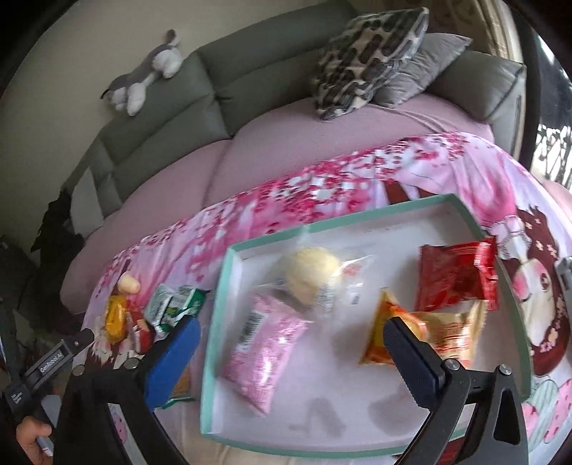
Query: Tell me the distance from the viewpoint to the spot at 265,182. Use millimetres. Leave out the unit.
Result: 404
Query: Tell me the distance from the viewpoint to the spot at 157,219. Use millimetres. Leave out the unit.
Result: 551
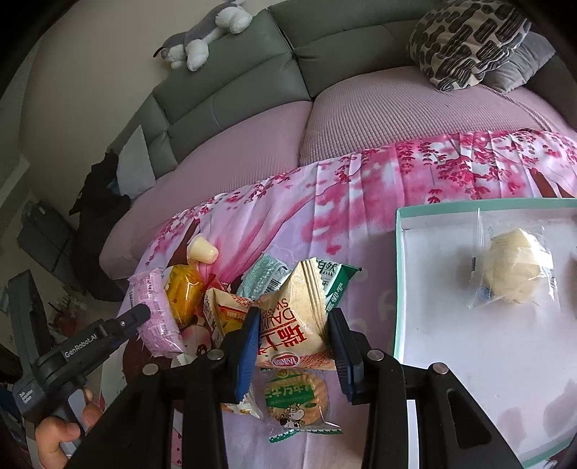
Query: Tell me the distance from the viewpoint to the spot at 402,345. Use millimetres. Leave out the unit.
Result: 147
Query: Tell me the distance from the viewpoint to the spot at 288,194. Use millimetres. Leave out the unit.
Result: 323
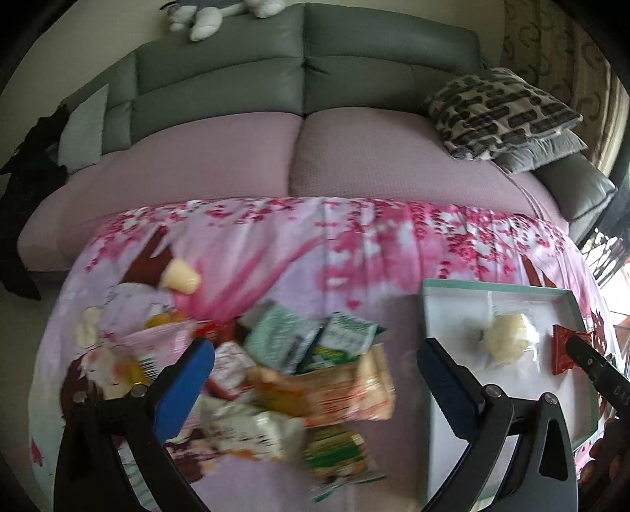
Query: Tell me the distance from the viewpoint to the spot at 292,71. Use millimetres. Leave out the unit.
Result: 657
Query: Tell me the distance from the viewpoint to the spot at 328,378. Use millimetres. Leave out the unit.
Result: 155
